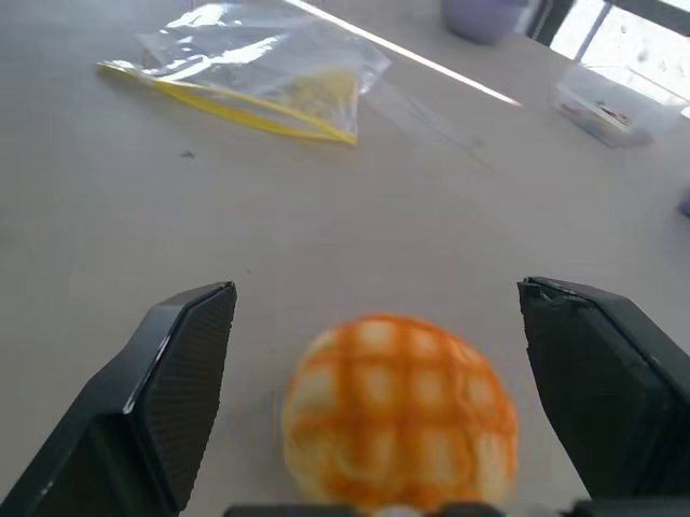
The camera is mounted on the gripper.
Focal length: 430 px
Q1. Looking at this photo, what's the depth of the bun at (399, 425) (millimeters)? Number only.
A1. 139

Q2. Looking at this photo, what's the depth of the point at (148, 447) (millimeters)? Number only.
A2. 61

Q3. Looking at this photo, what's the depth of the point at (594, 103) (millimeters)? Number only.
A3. 488

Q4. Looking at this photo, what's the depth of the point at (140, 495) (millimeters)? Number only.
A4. 63

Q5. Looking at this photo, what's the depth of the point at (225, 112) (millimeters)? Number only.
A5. 320

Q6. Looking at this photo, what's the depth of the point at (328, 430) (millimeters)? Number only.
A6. 139

